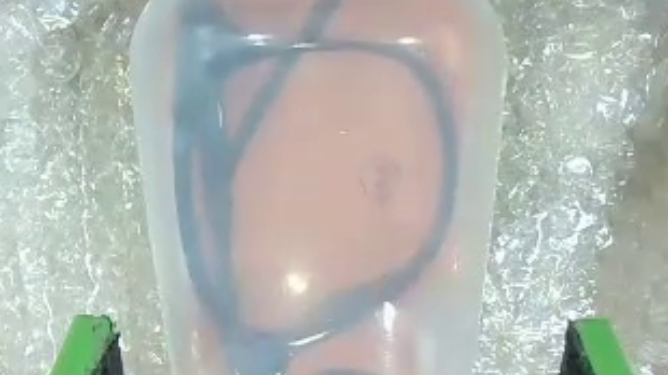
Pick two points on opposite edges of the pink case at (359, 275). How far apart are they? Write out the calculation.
True size ≈ 6.4 cm
Opposite edges: (156, 275), (483, 275)
Size in pixels = 483 − 156 = 327 px
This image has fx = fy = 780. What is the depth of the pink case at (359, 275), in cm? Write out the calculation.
Depth = focal length × true size / size in pixels = 780 × 6.4 / 327 = 15.3 cm
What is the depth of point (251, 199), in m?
0.136
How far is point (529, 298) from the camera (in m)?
0.170
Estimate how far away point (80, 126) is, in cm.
14.8
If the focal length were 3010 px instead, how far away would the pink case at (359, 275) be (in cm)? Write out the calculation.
Depth = focal length × true size / size in pixels = 3010 × 6.4 / 327 = 58.9 cm
